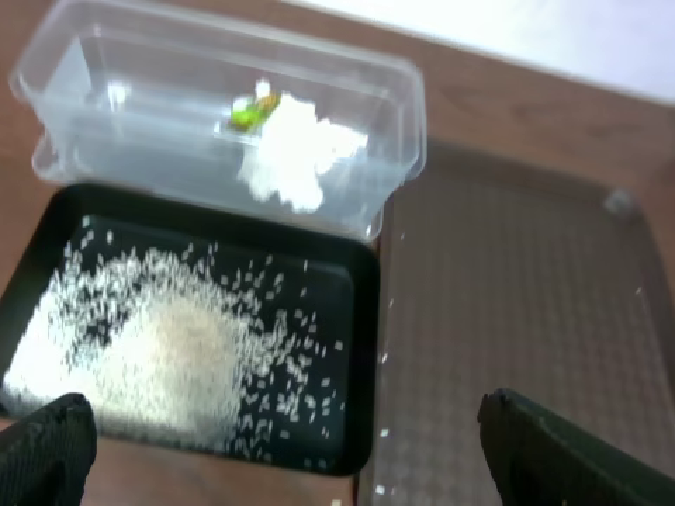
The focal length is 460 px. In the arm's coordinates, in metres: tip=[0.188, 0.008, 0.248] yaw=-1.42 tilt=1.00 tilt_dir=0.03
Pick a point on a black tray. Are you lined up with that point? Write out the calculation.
Black tray: pixel (151, 222)
Going straight down, the gripper lands at: (213, 488)
Offset right in the image ≈ -0.071 m
Offset up in the image ≈ 0.204 m
Image right, in the arm's axes = (cos(yaw), sin(yaw)) = (cos(-1.42), sin(-1.42)) = (0.150, -0.989)
Image up, in the arm's axes = (-sin(yaw), cos(yaw)) = (0.989, 0.150)
Move = offset right · image right + offset up · image up = -0.071 · (0.150, -0.989) + 0.204 · (0.989, 0.150) = (0.191, 0.101) m
Goal = tip + move = (0.188, 0.008) + (0.191, 0.101) = (0.379, 0.109) m
Distance to move = √(0.191² + 0.101²) = 0.216 m
Lined up (within 0.02 m)? 0.216 ≥ 0.02, so no
